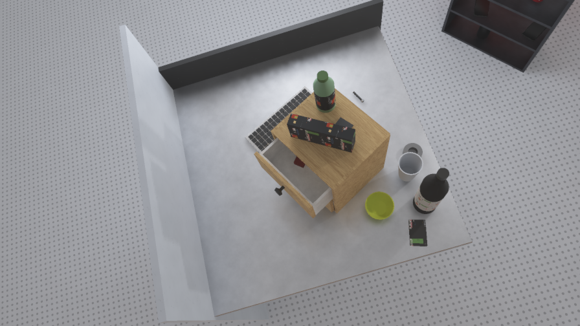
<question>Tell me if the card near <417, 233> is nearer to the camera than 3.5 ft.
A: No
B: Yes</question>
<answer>A</answer>
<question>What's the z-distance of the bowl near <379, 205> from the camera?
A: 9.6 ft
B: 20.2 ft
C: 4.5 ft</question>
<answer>C</answer>
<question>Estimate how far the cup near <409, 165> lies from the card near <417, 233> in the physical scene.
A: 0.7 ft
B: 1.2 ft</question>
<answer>A</answer>
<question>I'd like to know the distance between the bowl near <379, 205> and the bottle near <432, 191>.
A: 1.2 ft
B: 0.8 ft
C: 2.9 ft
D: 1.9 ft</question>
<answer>B</answer>
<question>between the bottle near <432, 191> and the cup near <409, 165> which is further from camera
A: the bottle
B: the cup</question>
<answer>B</answer>
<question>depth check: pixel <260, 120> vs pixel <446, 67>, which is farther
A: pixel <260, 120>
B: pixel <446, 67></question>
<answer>B</answer>
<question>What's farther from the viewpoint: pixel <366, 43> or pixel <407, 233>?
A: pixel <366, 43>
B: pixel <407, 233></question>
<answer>A</answer>
